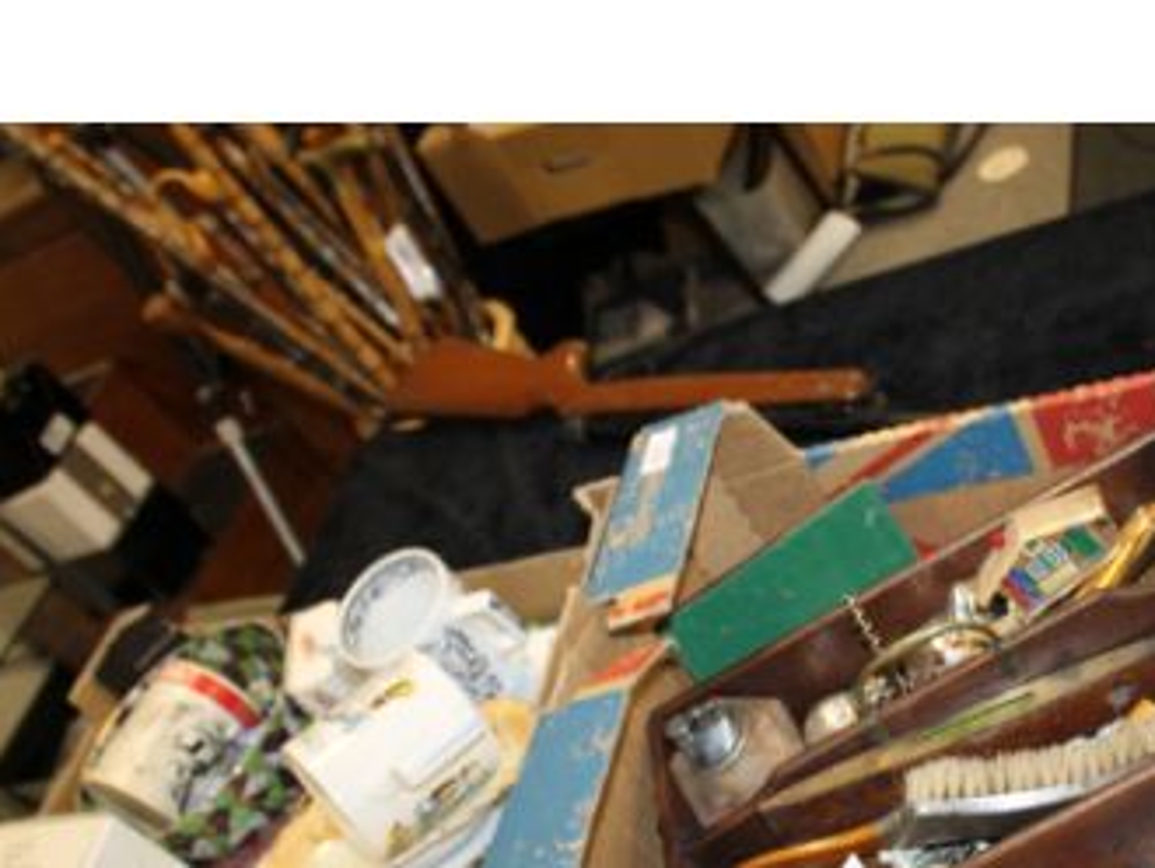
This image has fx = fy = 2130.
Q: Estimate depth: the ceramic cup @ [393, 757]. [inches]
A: approximately 48.2 in
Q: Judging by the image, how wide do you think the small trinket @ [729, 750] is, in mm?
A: approximately 59 mm
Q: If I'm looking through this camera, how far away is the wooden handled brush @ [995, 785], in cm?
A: approximately 110.3 cm
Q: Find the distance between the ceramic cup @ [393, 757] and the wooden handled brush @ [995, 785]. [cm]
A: approximately 35.4 cm
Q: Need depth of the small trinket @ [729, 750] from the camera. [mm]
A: approximately 1194 mm
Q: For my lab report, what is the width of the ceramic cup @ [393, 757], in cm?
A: approximately 8.7 cm
